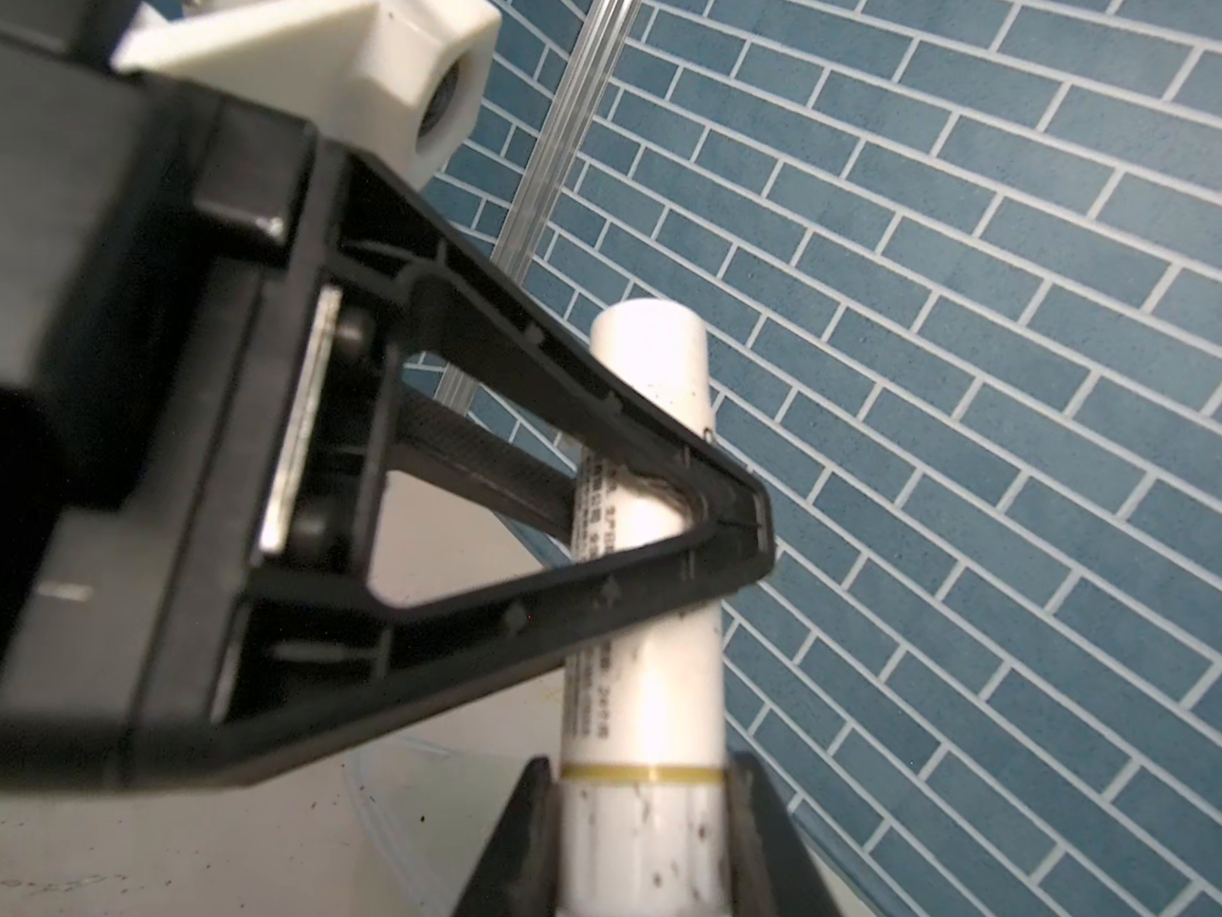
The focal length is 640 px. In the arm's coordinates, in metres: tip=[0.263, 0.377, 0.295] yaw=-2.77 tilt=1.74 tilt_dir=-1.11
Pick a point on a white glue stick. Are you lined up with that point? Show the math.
White glue stick: at (646, 867)
Where the gripper would land if lowered straight down: (626, 790)
Error right in the picture ≈ 0.003 m
Error up in the picture ≈ -0.013 m
Picture right, in the arm's axes = (cos(yaw), sin(yaw)) = (cos(-2.77), sin(-2.77)) = (-0.932, -0.363)
Picture up, in the arm's axes = (-sin(yaw), cos(yaw)) = (0.363, -0.932)
Move = error right × picture right + error up × picture up = 0.003 × (-0.932, -0.363) + (-0.013) × (0.363, -0.932) = (-0.008, 0.011) m
Target = tip + move = (0.263, 0.377) + (-0.008, 0.011) = (0.255, 0.388) m
Distance to move = √((-0.008)² + 0.011²) = 0.014 m
Lined up (within 0.02 m)? 0.014 < 0.02, so yes
